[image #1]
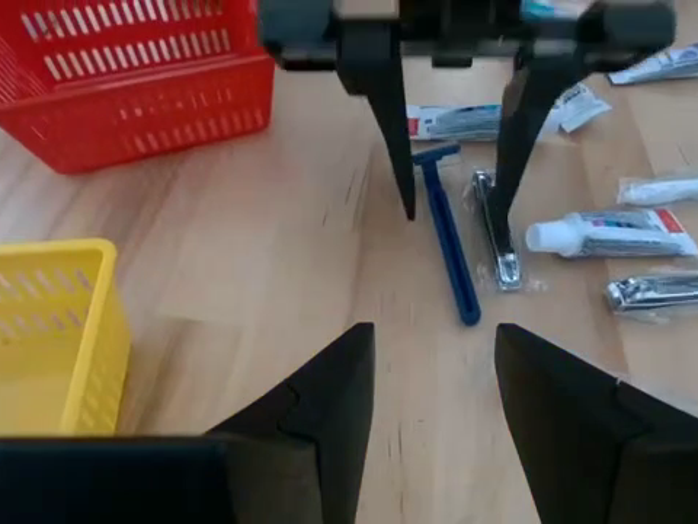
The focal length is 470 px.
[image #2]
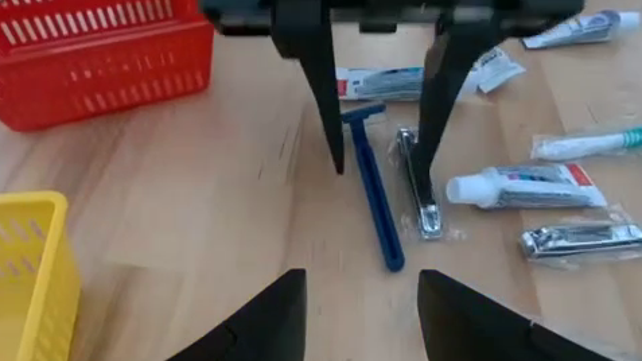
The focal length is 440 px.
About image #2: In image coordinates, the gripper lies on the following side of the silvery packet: left.
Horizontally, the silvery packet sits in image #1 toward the right.
